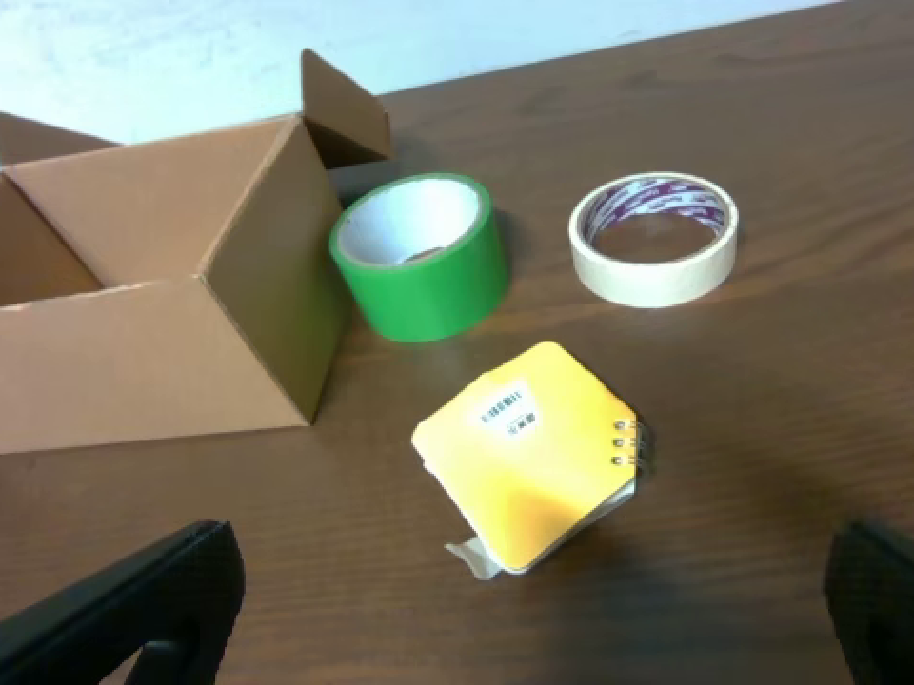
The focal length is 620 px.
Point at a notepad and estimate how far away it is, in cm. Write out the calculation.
Pixel: (528, 446)
Edges: (457, 505), (614, 395)
Size in pixels = sqrt((614 - 457)**2 + (505 - 395)**2) = 192 px
Physical size ~ 8.0 cm
Distance = focal length * physical size / size in pixels = 620 * 8.0 / 192 = 25.8 cm
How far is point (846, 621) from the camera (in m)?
0.088
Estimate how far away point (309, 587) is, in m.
0.247
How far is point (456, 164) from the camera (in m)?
0.465
